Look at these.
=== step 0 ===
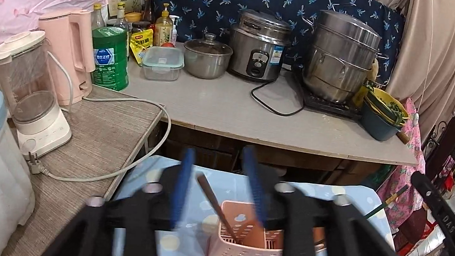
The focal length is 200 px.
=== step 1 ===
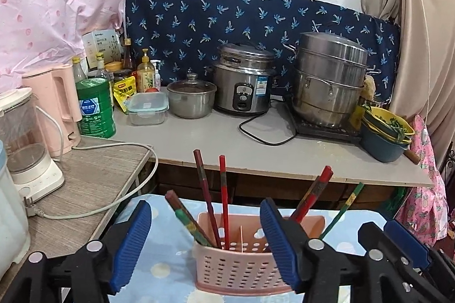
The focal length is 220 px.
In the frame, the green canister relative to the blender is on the right.
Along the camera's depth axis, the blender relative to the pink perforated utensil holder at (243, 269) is farther.
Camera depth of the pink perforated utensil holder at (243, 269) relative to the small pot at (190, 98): closer.
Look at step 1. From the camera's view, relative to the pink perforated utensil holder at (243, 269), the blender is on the left.
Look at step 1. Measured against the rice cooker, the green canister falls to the left in the image.
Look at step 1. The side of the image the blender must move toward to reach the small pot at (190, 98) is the right.
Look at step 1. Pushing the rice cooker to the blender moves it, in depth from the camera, closer
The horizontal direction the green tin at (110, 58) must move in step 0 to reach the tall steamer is right.
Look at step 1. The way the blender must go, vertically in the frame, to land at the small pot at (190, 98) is up.
